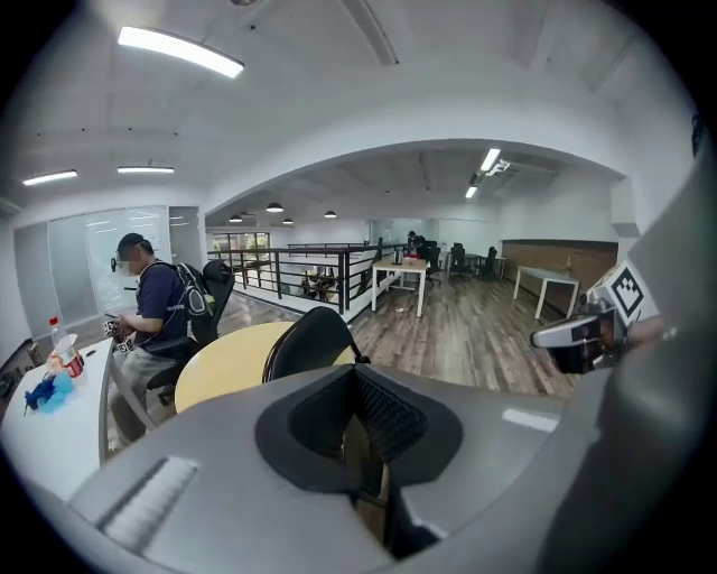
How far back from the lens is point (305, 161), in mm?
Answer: 1995 millimeters
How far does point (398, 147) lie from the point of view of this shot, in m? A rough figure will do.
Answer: 1.51 meters
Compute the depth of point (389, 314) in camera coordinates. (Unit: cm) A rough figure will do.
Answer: 252 centimeters
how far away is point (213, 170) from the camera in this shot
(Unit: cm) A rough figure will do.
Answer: 325 centimeters
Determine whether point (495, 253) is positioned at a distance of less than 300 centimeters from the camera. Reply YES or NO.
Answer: NO
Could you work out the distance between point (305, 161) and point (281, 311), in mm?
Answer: 2271 millimeters
